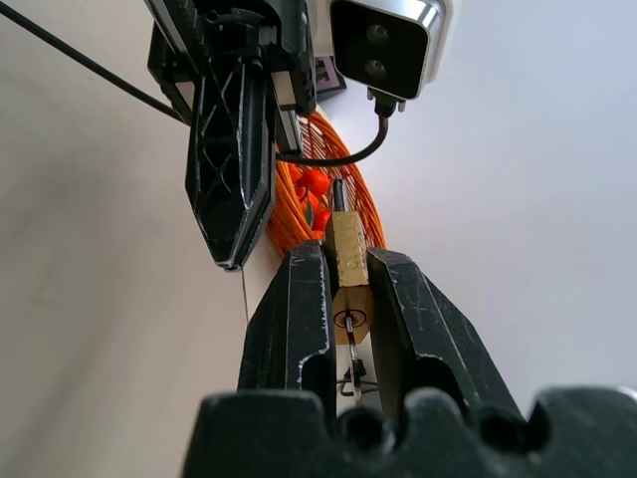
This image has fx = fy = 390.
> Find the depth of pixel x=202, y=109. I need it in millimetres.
128 millimetres
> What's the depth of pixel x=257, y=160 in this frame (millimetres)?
130 millimetres
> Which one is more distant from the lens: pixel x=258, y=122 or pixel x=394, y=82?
pixel x=394, y=82
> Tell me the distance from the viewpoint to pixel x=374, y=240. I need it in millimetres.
580 millimetres
